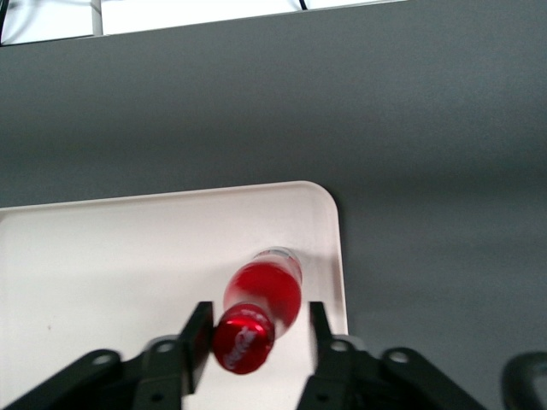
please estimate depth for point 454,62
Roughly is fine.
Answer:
13 in
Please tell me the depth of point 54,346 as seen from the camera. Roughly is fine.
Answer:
13 in
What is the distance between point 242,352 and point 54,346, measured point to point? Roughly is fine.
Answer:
12 in
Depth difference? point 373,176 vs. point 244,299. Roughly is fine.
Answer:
6 in
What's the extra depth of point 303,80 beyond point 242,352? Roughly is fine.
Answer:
8 in
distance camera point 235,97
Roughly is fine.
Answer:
13 in
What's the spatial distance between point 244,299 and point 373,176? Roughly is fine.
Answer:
8 in
